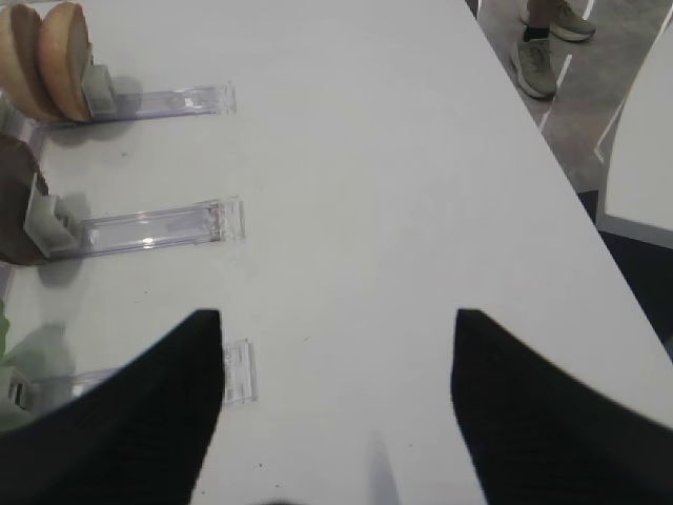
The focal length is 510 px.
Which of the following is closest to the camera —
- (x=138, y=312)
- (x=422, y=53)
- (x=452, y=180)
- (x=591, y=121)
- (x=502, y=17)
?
(x=138, y=312)

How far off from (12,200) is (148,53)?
0.853ft

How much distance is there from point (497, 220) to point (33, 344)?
1.118 feet

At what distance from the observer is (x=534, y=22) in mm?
1810

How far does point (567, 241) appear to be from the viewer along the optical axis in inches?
15.47

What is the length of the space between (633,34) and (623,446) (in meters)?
2.40

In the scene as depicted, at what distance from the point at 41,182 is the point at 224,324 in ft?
0.56

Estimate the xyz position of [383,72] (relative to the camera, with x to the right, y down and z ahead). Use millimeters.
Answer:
(44, -166, 521)

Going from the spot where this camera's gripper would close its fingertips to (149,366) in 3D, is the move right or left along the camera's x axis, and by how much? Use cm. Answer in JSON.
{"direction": "left", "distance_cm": 3.3}

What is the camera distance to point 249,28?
1.849 feet

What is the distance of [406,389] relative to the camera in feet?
1.05

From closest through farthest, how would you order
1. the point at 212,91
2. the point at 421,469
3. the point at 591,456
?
the point at 591,456
the point at 421,469
the point at 212,91

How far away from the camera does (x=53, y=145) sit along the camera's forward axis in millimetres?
447

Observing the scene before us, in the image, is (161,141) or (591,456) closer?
(591,456)

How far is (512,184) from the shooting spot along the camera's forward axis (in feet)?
1.41

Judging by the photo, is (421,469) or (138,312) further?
(138,312)

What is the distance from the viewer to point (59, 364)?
327 mm

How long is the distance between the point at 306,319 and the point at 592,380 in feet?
0.61

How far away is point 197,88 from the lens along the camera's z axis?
49.8cm

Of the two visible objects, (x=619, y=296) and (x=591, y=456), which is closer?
(x=591, y=456)

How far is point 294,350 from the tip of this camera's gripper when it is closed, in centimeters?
22.1

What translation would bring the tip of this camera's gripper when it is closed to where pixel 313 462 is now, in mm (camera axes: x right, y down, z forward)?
(-14, 104, 172)

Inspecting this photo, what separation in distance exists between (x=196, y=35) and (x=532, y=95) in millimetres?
1469

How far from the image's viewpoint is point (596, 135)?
1.66 meters

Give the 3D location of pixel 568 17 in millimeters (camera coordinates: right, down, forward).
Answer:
(872, -835, 1974)

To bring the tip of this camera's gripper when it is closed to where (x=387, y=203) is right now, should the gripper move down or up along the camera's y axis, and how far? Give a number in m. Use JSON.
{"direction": "up", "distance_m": 0.052}

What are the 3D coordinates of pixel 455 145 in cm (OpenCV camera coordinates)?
(10.3, -8.1, 45.6)
